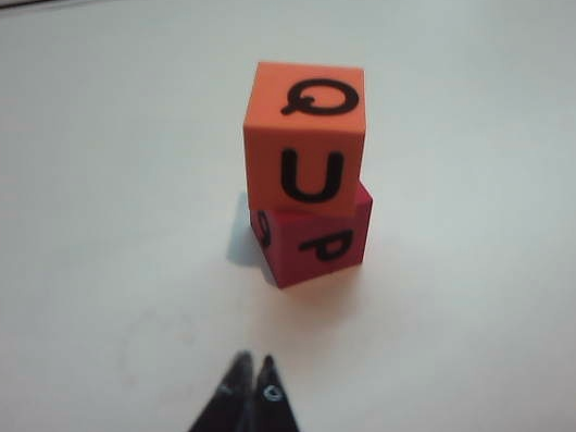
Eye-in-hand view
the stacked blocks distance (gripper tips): 13.5 cm
